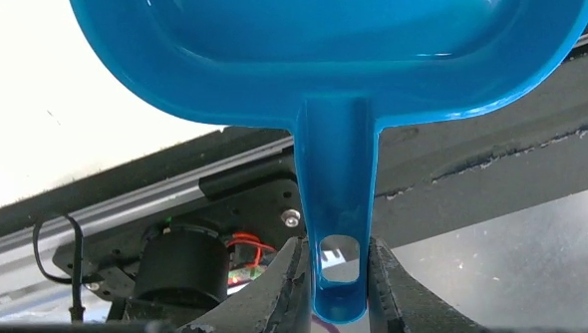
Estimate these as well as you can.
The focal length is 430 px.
<question>Who's closer to the camera, the surface at [117, 140] or the surface at [524, 253]?</question>
<answer>the surface at [117, 140]</answer>
<question>How far back from the lens is the surface at [172, 91]?</question>
<answer>111 mm</answer>
<question>Tell me how far into the scene the surface at [525, 250] sits, measured from the camera.</question>
<answer>371 mm</answer>
